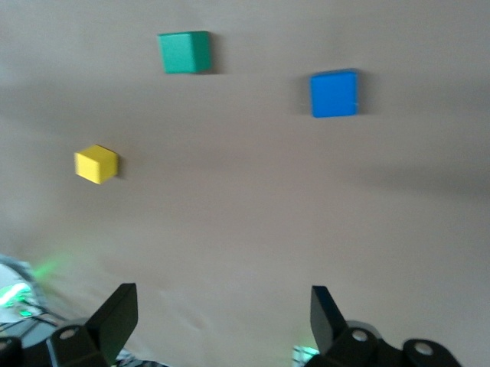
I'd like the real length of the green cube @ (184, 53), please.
Around 70 millimeters long.
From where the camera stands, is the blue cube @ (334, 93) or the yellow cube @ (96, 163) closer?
The blue cube is nearer the lens.
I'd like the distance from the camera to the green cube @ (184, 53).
About 381 millimeters from the camera.
